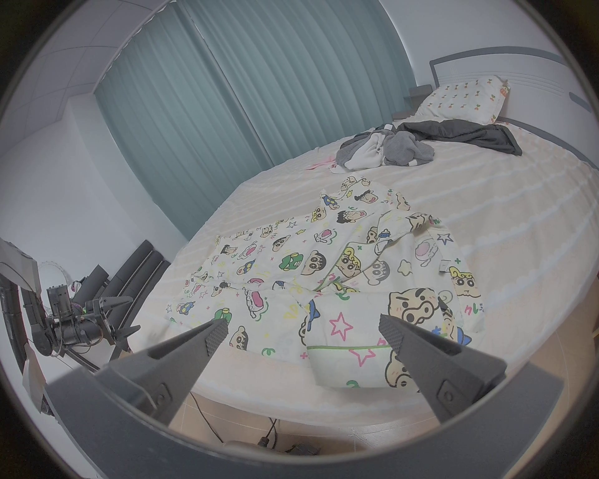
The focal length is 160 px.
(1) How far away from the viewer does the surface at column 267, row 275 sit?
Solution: Around 11.8 inches
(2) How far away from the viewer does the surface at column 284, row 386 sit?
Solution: Around 5.7 inches
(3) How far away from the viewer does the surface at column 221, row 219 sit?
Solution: Around 31.1 inches
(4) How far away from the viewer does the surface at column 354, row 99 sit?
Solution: Around 44.7 inches
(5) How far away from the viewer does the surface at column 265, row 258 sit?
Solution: Around 13.6 inches
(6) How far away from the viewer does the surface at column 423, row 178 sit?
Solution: Around 12.4 inches
